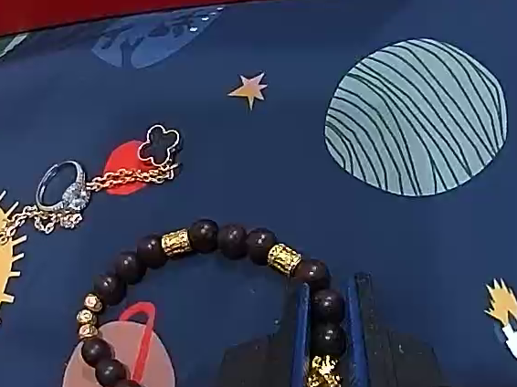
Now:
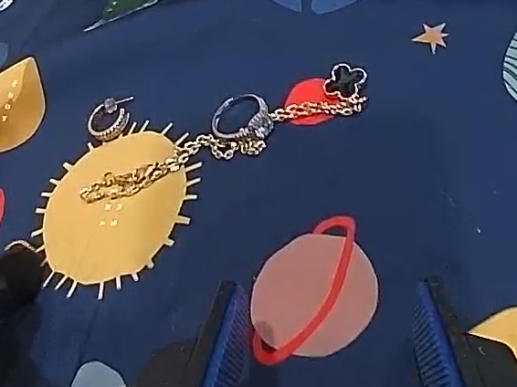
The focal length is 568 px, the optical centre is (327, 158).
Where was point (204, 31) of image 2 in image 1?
[37, 89]
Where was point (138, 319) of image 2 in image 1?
out of view
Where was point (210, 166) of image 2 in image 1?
[33, 240]
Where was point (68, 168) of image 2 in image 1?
out of view
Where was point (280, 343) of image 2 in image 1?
out of view
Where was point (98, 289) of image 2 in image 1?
out of view
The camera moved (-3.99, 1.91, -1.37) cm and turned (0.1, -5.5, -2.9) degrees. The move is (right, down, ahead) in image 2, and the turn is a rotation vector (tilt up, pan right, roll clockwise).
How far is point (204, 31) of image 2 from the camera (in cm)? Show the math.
Match in image 1: (37, 89)
Lens distortion: too large to triangulate
Depth ~ 21.4 cm
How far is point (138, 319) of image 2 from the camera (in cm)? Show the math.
Match in image 1: out of view, so can't triangulate
Depth ~ 15.5 cm
